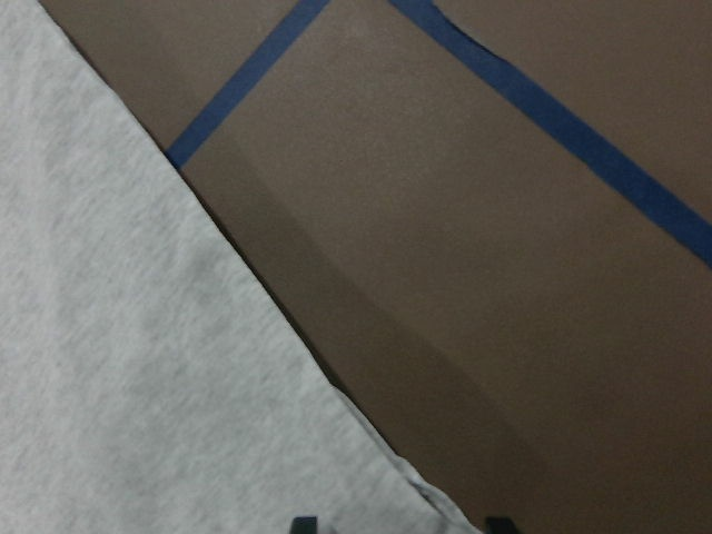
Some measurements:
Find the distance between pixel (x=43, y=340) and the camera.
7.9 in

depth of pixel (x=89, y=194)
7.8 in

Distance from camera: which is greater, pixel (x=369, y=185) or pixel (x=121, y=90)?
pixel (x=121, y=90)

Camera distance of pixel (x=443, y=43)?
7.0 in

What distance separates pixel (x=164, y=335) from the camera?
7.4 in

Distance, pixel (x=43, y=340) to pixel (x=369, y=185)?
5.5 in

